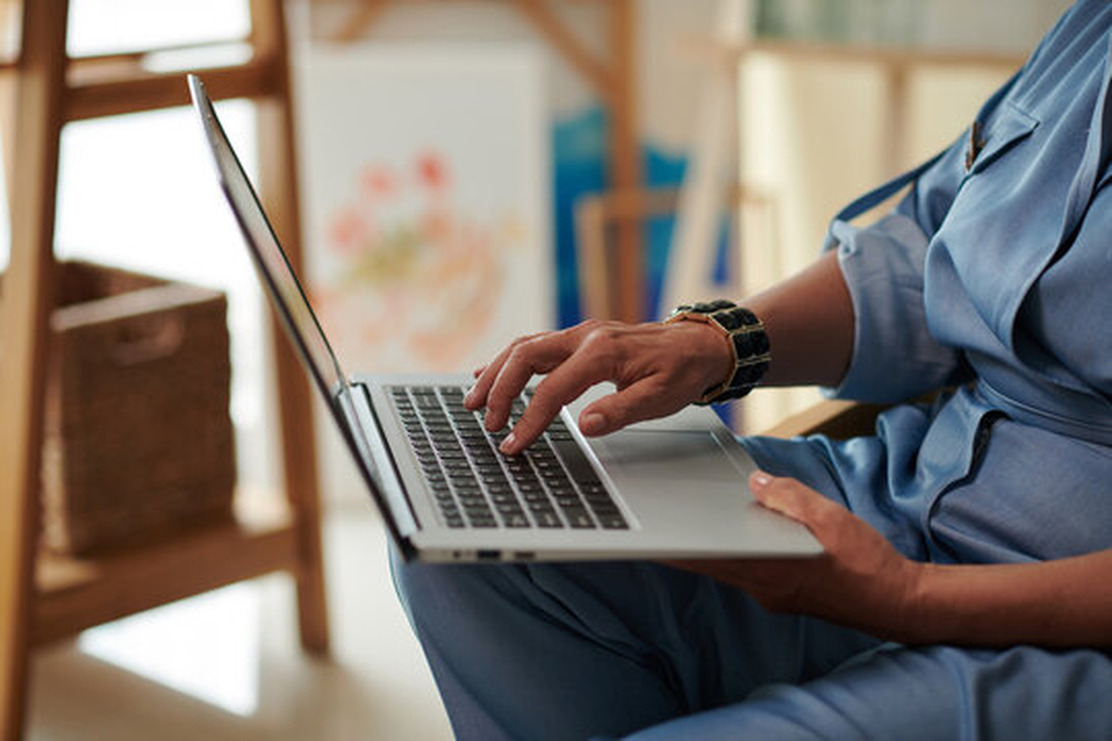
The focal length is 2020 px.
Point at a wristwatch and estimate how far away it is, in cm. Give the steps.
Position in the image: (738, 342)
Edge pixels: (711, 301), (750, 390)
Apparent span = √((750 - 711)² + (390 - 301)²) = 97 px
Physical span ≈ 5.8 cm
Depth = focal length · physical span / apparent span = 2020 · 5.8 / 97 = 120.8 cm
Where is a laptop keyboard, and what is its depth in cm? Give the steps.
Position in the image: (497, 474)
Edge pixels: (388, 390), (627, 527)
Apparent span = √((627 - 388)² + (527 - 390)²) = 275 px
Physical span ≈ 14.7 cm
Depth = focal length · physical span / apparent span = 2020 · 14.7 / 275 = 108.0 cm
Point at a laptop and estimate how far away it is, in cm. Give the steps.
Position in the image: (517, 490)
Edge pixels: (190, 89), (814, 552)
Apparent span = √((814 - 190)² + (552 - 89)²) = 777 px
Physical span ≈ 40.8 cm
Depth = focal length · physical span / apparent span = 2020 · 40.8 / 777 = 106.1 cm
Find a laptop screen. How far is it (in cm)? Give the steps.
Position in the image: (301, 318)
Edge pixels: (190, 75), (404, 552)
Apparent span = √((404 - 190)² + (552 - 75)²) = 523 px
Physical span ≈ 27.0 cm
Depth = focal length · physical span / apparent span = 2020 · 27.0 / 523 = 104.3 cm
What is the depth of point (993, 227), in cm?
114.4
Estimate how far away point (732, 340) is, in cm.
119.9
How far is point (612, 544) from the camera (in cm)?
99.0
